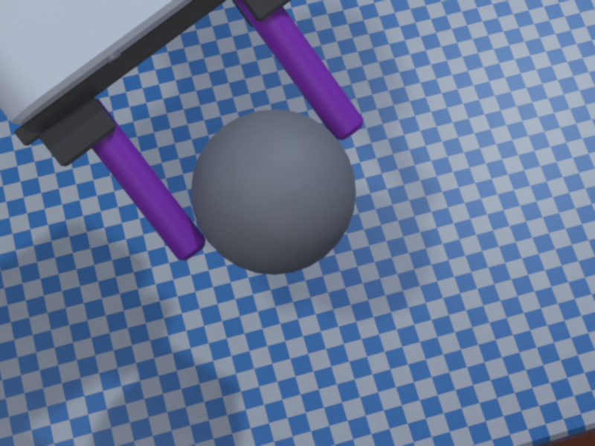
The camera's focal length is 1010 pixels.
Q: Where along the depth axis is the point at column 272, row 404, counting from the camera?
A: 43.9 cm
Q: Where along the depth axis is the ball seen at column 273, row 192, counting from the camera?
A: 31.9 cm
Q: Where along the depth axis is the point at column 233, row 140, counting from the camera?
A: 32.8 cm
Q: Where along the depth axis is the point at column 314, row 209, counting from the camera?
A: 32.3 cm
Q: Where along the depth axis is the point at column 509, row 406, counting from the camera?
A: 44.1 cm
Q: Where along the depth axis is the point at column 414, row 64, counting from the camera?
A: 49.9 cm
